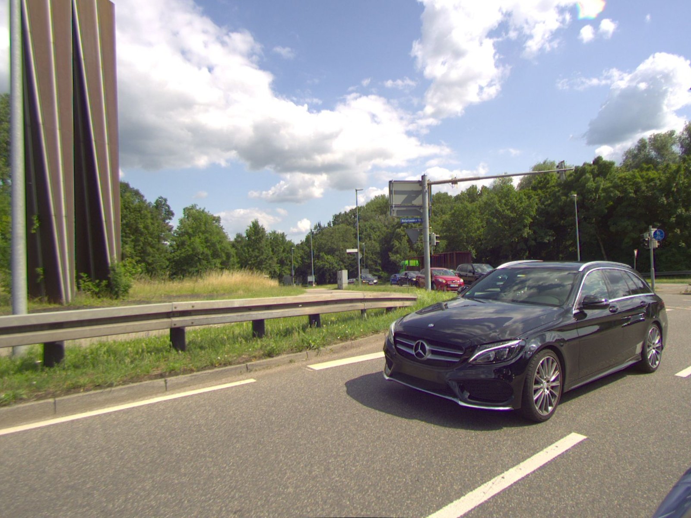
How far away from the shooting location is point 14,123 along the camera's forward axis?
574cm

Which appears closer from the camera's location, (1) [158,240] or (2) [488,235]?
(2) [488,235]

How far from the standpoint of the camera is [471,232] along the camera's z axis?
2259 inches

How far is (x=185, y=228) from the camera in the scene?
68.9 metres

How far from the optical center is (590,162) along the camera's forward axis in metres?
48.4

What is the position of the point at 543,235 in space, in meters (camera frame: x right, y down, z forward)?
(22.10, -2.56, 47.10)

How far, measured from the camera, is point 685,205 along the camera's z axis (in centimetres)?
4608

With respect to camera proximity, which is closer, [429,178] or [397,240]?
[429,178]

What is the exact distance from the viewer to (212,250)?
6894 cm

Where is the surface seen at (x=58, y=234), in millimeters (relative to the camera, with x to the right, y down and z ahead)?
(-9782, -826, 14985)

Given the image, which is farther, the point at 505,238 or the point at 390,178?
the point at 505,238

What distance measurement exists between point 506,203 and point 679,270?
18.3 metres

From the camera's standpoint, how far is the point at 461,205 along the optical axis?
58964 millimetres

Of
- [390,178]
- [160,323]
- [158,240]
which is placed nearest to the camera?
[160,323]

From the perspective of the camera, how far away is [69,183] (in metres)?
15.5

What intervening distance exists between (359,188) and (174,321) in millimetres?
32108

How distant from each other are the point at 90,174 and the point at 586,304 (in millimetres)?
17829

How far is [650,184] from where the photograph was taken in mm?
41707

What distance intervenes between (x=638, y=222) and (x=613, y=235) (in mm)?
7282

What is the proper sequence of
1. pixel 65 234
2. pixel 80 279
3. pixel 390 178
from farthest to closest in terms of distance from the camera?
pixel 390 178
pixel 80 279
pixel 65 234

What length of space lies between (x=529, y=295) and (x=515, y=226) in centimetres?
4602

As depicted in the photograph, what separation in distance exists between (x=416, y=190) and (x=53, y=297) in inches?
599

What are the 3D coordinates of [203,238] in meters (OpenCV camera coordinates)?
(-22.68, -3.16, 69.74)
